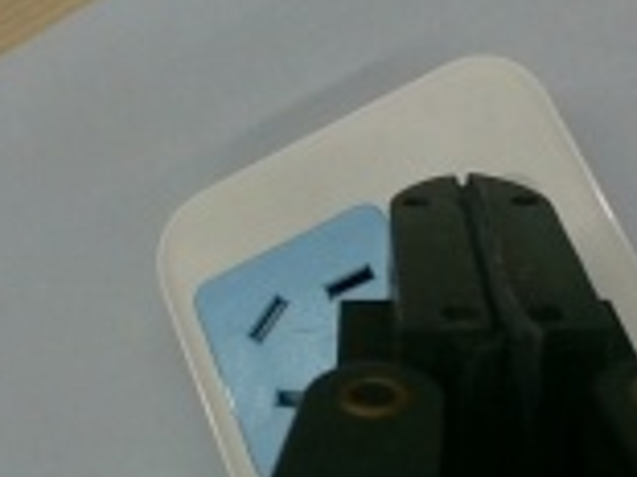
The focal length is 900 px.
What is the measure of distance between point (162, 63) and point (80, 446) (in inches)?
3.18

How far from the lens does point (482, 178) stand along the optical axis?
132mm

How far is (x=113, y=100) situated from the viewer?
7.74 inches

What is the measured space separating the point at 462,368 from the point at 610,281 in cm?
6.0

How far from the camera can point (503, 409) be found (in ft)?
0.265

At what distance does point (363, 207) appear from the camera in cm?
14.4

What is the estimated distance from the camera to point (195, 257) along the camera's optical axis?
0.151 m

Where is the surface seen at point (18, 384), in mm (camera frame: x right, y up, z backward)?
(-61, -30, -191)

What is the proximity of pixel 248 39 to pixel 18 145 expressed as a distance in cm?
5.7

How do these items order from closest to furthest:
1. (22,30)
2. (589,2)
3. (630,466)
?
(630,466) < (589,2) < (22,30)

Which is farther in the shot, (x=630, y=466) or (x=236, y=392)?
(x=236, y=392)

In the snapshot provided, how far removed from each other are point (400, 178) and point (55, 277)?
3.39 inches

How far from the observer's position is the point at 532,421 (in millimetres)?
79

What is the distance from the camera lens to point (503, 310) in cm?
8.4

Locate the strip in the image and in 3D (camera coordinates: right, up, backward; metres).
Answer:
(454, 117), at (0.022, 0.020, -0.143)

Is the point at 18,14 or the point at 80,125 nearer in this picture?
the point at 80,125

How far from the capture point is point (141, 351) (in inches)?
7.22

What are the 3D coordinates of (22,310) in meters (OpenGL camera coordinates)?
(-0.062, -0.015, -0.194)
